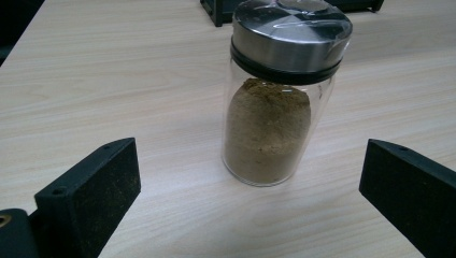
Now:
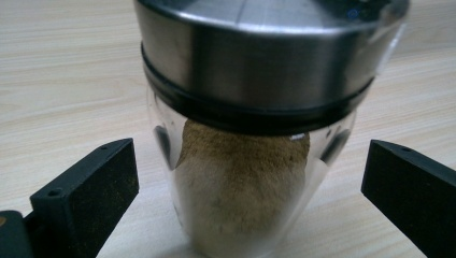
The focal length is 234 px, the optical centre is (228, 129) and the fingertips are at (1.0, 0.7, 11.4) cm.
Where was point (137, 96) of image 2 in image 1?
[180, 84]
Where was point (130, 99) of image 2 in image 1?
[175, 86]
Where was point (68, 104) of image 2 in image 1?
[129, 89]
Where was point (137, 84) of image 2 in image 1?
[178, 76]
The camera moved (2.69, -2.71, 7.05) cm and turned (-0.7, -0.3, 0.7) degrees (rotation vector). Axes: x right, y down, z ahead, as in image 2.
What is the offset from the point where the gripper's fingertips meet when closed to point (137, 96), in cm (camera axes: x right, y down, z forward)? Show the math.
In image 1: (180, 84)
Lens distortion: small
Corrected for the turn = (180, 84) rotated by (0.7, 0.3, -0.7) degrees = (181, 82)
Parallax in x = 181 - 137 = 44 px
Pixels from centre = 181 - 228 = -47 px
Depth = (focal length * move right - pixels from centre * move ahead) / parallax = (234 * 2.69 - (-47) * 7.05) / 44 = (629.46 - (-331.35)) / 44 = 960.81 / 44 = 21.8 cm
Right of the camera = (x - centre x) * depth / focal length = (137 - 228) * 21.8 / 234 = -8.5 cm
Down from the camera = (y - centre y) * depth / focal length = (96 - 129) * 21.8 / 234 = -3.1 cm
From the fingertips = (right, down, depth) - fingertips = (-8.5, -3.1, 21.8) - (1.0, 0.7, 11.4) = (-9.5, -3.8, 10.4) cm
Would the fingertips close on that exact spot? no
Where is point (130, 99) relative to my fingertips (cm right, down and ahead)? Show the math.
In image 1: (175, 86)
Lens distortion: small
Corrected for the turn = (175, 86) rotated by (0.7, 0.3, -0.7) degrees = (176, 84)
Parallax in x = 176 - 130 = 46 px
Pixels from centre = 176 - 228 = -52 px
Depth = (focal length * move right - pixels from centre * move ahead) / parallax = (234 * 2.69 - (-52) * 7.05) / 46 = (629.46 - (-366.6)) / 46 = 996.06 / 46 = 21.7 cm
Right of the camera = (x - centre x) * depth / focal length = (130 - 228) * 21.7 / 234 = -9.1 cm
Down from the camera = (y - centre y) * depth / focal length = (99 - 129) * 21.7 / 234 = -2.8 cm
From the fingertips = (right, down, depth) - fingertips = (-9.1, -2.8, 21.7) - (1.0, 0.7, 11.4) = (-10.1, -3.5, 10.3) cm
Would the fingertips close on that exact spot? no
